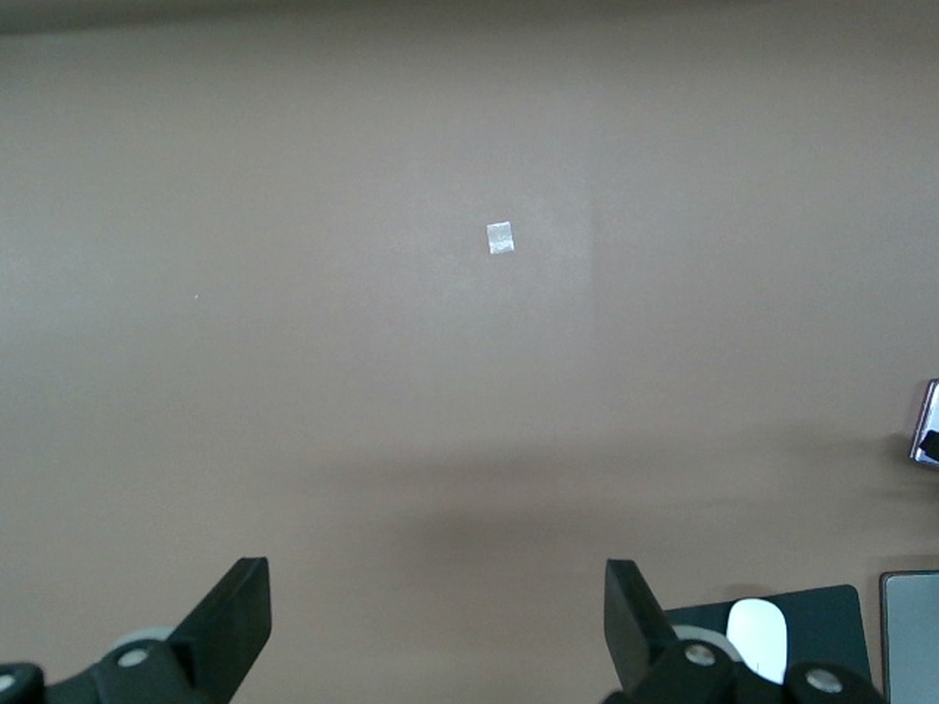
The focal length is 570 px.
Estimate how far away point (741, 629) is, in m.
0.570
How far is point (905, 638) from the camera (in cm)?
56.6
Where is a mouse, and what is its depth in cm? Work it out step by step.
Location: (757, 634)
Edges: (729, 640), (787, 640)
Size in the image = 787 - 729 = 58 px
Actual size ≈ 5.7 cm
Distance from the camera = focal length · actual size / size in the image = 570 · 5.7 / 58 = 56.0 cm
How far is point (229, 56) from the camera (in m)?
0.580
